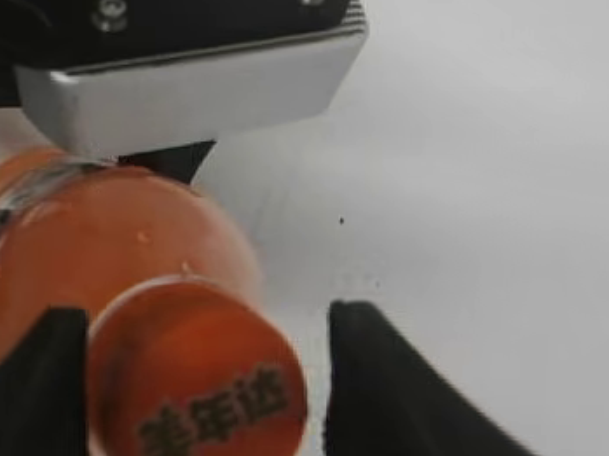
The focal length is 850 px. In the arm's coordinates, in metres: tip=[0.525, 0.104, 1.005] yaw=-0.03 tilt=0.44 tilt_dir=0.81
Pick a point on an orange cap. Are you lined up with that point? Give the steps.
Orange cap: pixel (203, 416)
Where the gripper would land: (214, 373)
Error right in the image ≈ -0.003 m
Error up in the image ≈ -0.004 m
Image right, in the arm's axes = (cos(yaw), sin(yaw)) = (cos(-0.03), sin(-0.03)) = (1.000, -0.030)
Image up, in the arm's axes = (-sin(yaw), cos(yaw)) = (0.030, 1.000)
Move = error right × image right + error up × image up = -0.003 × (1.000, -0.030) + (-0.004) × (0.030, 1.000) = (-0.003, -0.004) m
New position = tip + move = (0.525, 0.104) + (-0.003, -0.004) = (0.522, 0.100) m
Length of the move = √((-0.003)² + (-0.004)²) = 0.005 m
Lined up (within 0.02 m)? 0.005 < 0.02, so yes
